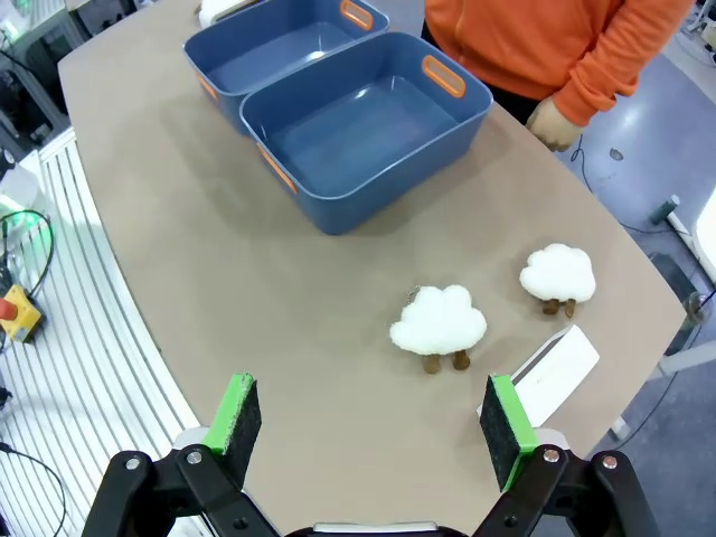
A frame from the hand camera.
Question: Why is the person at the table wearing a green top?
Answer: The person's top is orange, not green.

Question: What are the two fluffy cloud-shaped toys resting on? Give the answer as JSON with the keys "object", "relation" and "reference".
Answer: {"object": "two cloud-shaped toys", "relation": "on", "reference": "table"}

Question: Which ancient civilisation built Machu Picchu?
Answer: The Inca

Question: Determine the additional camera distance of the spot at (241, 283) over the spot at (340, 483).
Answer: Along the optical axis, the spot at (241, 283) is offset behind the spot at (340, 483) by 79 mm.

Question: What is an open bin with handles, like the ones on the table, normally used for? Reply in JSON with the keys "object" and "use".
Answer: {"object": "open bin with handles", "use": "storing and carrying things"}

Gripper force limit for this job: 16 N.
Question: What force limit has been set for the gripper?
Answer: 16 N

